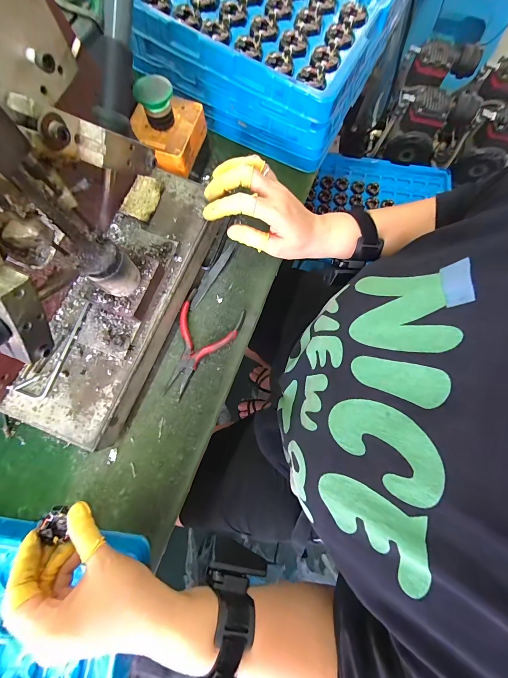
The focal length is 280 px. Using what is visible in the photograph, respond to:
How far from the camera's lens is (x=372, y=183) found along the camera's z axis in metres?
0.683

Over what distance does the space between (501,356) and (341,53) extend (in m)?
0.369

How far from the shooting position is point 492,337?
0.547 ft

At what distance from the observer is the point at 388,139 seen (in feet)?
2.466

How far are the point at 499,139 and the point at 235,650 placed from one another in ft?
3.455

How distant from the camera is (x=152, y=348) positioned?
29.2 cm

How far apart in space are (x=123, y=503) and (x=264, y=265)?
0.307m

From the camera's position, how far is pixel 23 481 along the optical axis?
293mm

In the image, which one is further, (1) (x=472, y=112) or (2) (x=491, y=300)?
(1) (x=472, y=112)

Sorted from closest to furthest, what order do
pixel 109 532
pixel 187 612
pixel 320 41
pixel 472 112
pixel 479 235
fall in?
1. pixel 479 235
2. pixel 187 612
3. pixel 109 532
4. pixel 320 41
5. pixel 472 112

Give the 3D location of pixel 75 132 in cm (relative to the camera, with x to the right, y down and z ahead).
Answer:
(-10.5, -12.1, 16.7)

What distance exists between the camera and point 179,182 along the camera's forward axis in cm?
31.8

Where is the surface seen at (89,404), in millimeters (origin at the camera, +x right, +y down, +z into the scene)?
(-156, 62, 269)

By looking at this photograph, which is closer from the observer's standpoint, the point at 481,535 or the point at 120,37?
the point at 481,535

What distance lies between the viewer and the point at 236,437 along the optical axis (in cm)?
56.4

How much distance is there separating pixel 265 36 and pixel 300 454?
44.9 centimetres

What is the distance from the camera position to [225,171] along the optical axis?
29.7cm

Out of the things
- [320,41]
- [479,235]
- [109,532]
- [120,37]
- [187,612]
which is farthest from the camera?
[320,41]

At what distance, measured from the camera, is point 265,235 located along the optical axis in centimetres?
32.1

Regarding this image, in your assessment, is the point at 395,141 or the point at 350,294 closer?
the point at 350,294

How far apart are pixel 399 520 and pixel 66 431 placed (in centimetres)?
27.9

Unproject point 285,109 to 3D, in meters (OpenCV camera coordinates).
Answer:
(0.035, -0.256, 0.317)

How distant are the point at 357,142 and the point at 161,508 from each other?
3.472 feet
